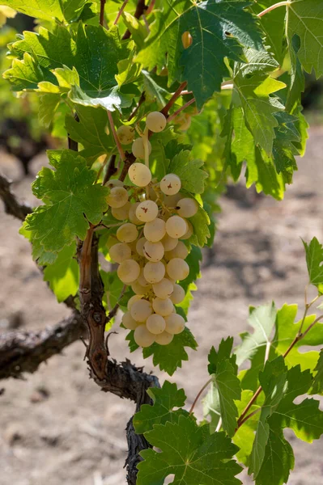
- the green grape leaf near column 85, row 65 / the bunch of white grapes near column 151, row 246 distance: 15 cm.
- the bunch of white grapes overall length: 19 cm.
